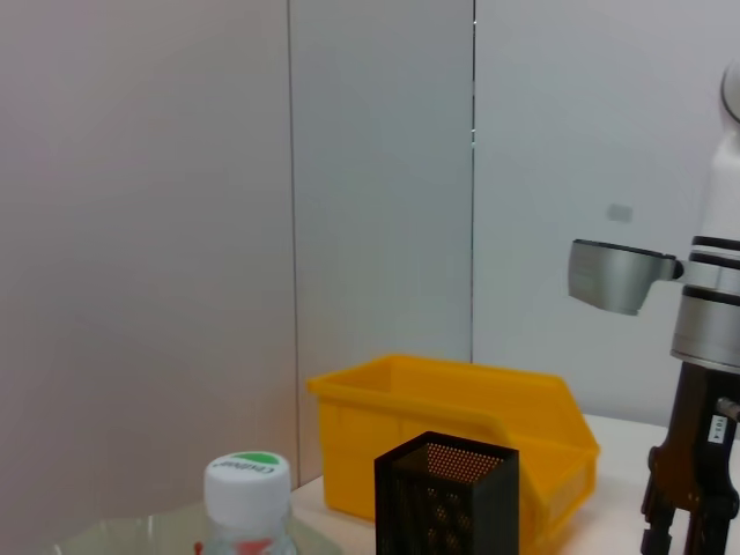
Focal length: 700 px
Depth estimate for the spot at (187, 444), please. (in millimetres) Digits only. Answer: 560
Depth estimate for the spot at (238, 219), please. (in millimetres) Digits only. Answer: 590
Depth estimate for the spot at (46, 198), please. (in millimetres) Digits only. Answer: 442
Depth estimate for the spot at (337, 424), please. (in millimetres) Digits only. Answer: 607
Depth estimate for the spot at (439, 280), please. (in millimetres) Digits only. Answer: 929
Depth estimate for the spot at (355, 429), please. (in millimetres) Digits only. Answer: 596
